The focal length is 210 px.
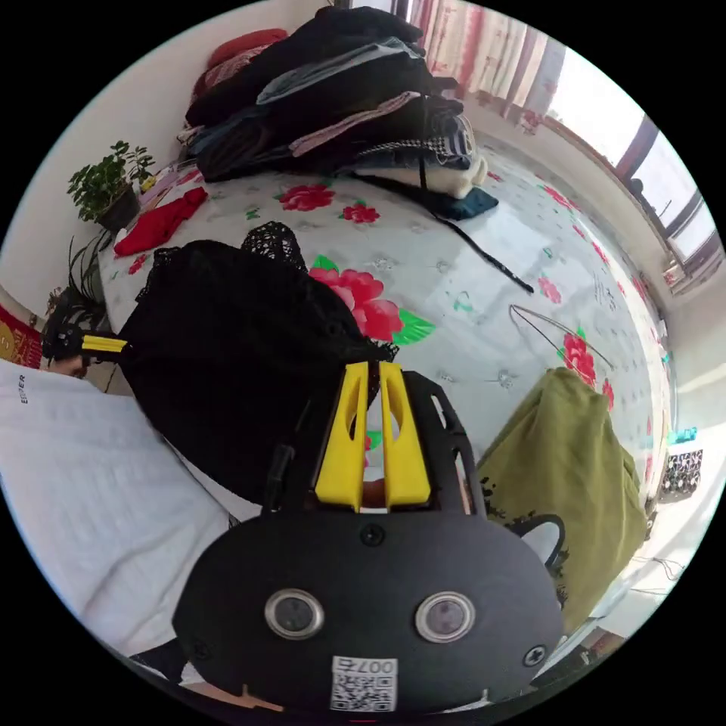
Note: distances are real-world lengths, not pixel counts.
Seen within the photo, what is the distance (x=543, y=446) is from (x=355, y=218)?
1.635 feet

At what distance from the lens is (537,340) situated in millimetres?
319

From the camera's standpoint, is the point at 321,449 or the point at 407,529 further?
the point at 321,449

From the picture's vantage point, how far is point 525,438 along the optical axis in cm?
21.5

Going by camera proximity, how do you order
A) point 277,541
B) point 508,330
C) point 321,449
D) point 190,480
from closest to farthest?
point 277,541, point 321,449, point 190,480, point 508,330

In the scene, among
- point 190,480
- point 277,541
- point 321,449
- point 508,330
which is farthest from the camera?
point 508,330

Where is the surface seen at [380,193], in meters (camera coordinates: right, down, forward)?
(0.043, -0.426, 0.410)

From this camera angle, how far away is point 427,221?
38.6 cm

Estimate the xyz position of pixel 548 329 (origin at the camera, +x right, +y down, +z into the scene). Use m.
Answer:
(0.378, -0.083, 0.328)

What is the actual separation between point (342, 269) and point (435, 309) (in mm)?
168

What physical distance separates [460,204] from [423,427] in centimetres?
52.6

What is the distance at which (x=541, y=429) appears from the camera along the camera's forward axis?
0.197 metres

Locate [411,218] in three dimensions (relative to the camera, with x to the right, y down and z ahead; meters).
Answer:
(0.107, -0.330, 0.386)

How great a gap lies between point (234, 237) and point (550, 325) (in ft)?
2.278

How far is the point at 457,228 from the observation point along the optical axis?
375 millimetres

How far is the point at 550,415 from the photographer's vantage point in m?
0.200

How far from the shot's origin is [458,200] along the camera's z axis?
1.198 feet

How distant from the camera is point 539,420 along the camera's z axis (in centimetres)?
21.1

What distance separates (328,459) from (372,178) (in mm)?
623

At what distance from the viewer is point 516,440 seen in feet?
0.733

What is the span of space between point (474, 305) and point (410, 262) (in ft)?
0.449

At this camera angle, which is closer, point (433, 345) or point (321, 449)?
point (321, 449)

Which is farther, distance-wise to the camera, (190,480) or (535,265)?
(535,265)
